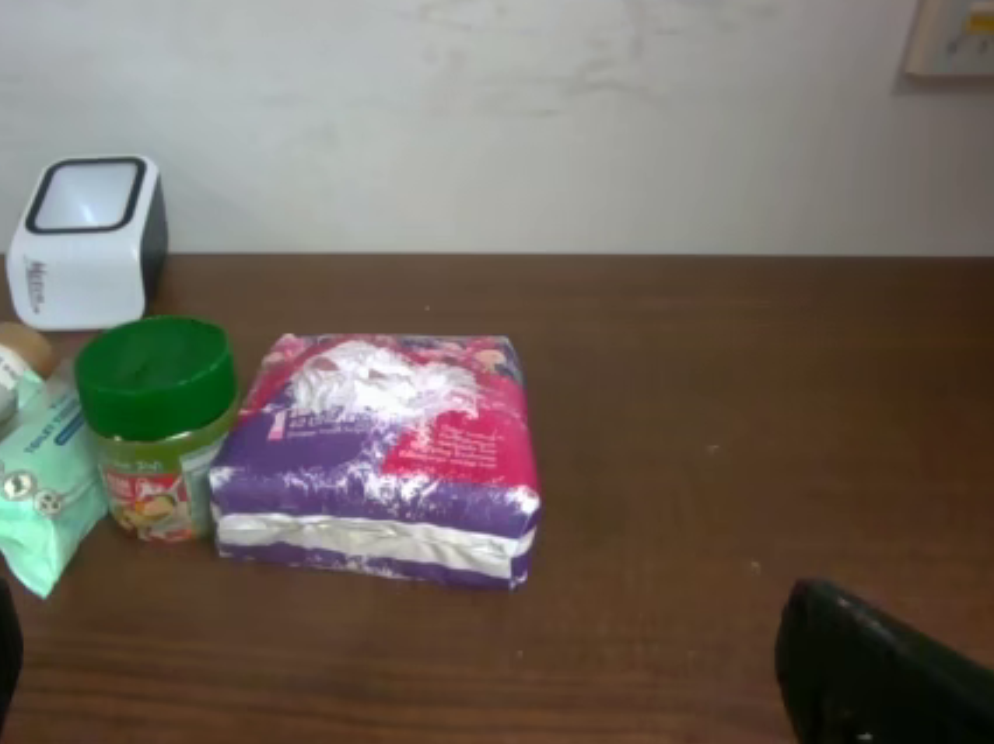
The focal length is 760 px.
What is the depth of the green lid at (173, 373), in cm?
30.0
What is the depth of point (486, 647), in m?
0.29
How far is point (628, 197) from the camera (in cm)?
60.3
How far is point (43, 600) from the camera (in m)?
0.32
